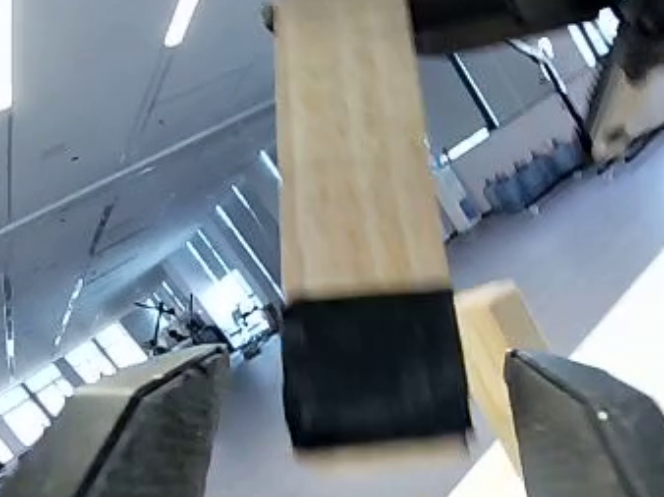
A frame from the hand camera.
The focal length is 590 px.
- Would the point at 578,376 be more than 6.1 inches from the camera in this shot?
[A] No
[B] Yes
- A
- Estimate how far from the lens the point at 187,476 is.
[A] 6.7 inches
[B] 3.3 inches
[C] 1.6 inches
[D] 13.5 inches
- B
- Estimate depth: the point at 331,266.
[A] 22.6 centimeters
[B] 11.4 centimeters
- B
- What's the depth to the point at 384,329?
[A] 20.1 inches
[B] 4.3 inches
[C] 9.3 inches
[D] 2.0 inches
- B
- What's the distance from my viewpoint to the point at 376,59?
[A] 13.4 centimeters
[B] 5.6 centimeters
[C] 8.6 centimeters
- A
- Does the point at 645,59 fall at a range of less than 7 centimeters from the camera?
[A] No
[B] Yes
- A
